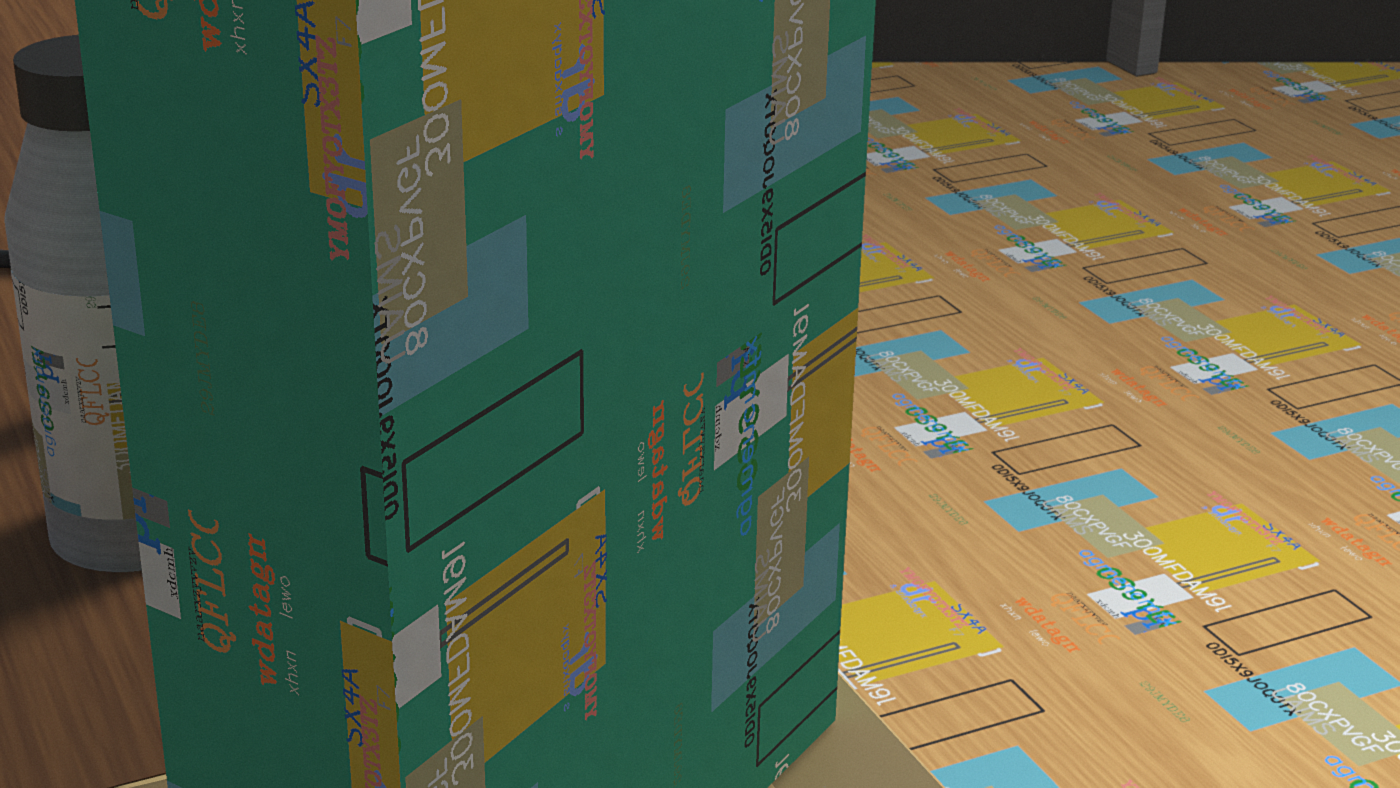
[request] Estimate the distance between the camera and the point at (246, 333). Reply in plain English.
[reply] The point at (246, 333) is at a depth of 0.322 m.
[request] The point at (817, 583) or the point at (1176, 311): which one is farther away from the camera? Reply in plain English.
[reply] From the camera's viewpoint, the farther of the point at (817, 583) and the point at (1176, 311) is the point at (1176, 311).
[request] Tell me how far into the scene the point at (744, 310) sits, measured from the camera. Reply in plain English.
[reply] The distance between the lens and the point at (744, 310) is 0.399 m.
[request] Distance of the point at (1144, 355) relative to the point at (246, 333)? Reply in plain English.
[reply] The 3D distance between the point at (246, 333) and the point at (1144, 355) comes to 2.254 m.
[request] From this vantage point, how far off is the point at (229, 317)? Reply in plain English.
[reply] In camera coordinates, the point at (229, 317) has a depth of 0.323 m.
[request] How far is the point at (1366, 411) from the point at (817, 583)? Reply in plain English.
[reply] The estimated distance from the point at (817, 583) to the point at (1366, 411) is 2.053 m.
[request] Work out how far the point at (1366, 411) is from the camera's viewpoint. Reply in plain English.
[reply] Measured from the camera, the point at (1366, 411) is 2.387 m away.
